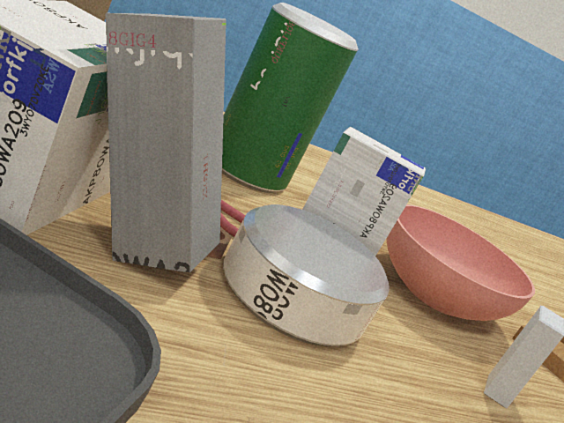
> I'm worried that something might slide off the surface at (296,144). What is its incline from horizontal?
roughly 90°
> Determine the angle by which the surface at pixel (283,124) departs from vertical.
roughly 0°
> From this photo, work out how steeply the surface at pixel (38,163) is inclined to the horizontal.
roughly 90°
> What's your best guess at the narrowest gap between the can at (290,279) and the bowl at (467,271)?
roughly 4.3 cm
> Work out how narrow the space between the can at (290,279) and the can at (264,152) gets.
roughly 8.4 cm
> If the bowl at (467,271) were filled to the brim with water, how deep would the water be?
roughly 3.3 cm
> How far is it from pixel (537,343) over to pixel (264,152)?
roughly 21.2 cm
